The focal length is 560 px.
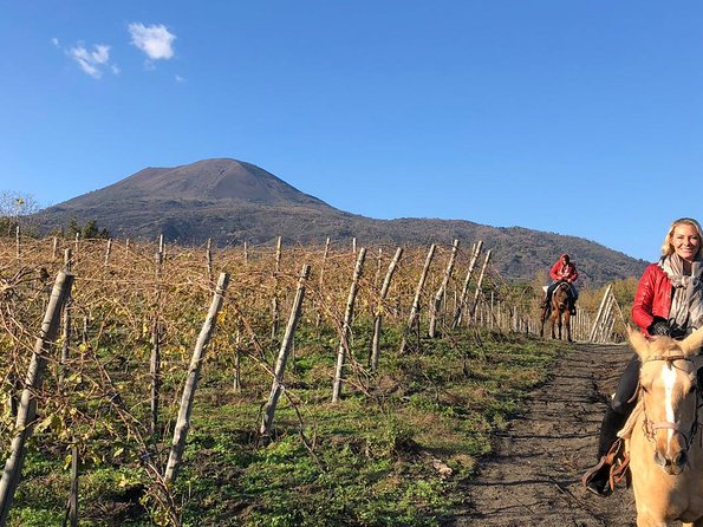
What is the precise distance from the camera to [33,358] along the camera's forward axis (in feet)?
12.3

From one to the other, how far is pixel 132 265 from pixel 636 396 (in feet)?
21.3

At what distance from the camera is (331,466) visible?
706cm

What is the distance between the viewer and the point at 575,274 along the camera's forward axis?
17784mm

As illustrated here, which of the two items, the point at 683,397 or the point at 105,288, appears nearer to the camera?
the point at 683,397

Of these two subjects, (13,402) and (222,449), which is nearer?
(13,402)

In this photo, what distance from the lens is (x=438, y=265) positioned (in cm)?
1562

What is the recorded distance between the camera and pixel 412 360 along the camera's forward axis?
12.7m

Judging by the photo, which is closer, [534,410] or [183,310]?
[183,310]

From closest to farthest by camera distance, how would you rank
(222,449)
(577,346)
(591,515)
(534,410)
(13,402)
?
(13,402) < (591,515) < (222,449) < (534,410) < (577,346)

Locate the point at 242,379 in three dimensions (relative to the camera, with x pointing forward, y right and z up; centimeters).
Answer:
(1167, -227, -243)

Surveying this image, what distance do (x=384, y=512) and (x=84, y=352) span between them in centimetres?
363

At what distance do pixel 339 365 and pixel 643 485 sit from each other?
5.93 meters

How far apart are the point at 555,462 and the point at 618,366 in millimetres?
7784

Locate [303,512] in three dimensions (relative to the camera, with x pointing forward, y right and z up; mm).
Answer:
(5677, -492, -2531)

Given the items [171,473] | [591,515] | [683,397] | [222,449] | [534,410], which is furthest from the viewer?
[534,410]

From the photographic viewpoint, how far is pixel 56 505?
5.97 m

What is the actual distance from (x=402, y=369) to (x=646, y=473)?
26.7 feet

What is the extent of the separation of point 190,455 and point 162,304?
2.96 metres

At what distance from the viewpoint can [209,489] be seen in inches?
248

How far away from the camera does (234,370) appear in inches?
438

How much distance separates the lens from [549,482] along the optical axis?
6.89 m

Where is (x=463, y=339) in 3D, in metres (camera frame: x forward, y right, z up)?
(15.83, 3.19, -2.17)
